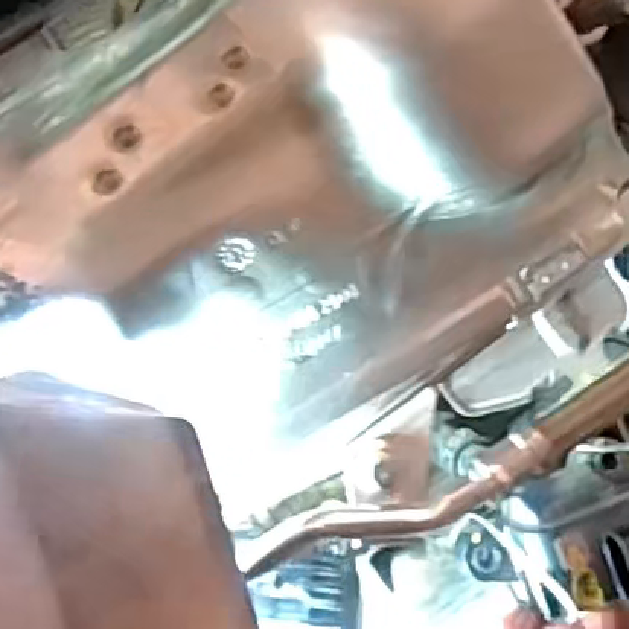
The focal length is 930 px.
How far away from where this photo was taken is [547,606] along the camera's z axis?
0.323 meters

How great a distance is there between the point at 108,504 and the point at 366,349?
0.091 metres

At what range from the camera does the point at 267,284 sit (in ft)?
0.919

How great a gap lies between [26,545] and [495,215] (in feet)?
0.550

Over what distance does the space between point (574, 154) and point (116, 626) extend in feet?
0.637

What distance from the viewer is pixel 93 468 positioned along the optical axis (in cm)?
25.9

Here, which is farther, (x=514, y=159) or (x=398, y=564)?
(x=398, y=564)

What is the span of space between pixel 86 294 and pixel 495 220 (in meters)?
0.127

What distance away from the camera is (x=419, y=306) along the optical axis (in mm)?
297

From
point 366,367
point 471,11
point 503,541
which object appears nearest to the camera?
point 471,11

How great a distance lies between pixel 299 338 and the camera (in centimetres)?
29.0

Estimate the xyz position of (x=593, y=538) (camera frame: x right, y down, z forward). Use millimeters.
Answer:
(90, 72, 321)

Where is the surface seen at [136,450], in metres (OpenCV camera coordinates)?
(-0.051, 0.038, 0.266)

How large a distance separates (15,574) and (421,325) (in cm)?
14.0

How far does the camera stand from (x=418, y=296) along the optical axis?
0.968ft

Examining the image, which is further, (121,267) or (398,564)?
(398,564)

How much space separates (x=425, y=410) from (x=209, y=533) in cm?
7.7

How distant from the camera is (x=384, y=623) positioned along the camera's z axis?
1.238 ft

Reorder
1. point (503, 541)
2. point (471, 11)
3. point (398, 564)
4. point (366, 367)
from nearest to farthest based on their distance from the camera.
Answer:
point (471, 11) → point (366, 367) → point (503, 541) → point (398, 564)

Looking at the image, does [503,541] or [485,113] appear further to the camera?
[503,541]

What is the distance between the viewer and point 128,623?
27.1 centimetres

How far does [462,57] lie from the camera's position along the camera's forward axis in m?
0.264

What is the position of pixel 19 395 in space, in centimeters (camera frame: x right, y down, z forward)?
(-8.0, 2.2, 24.9)
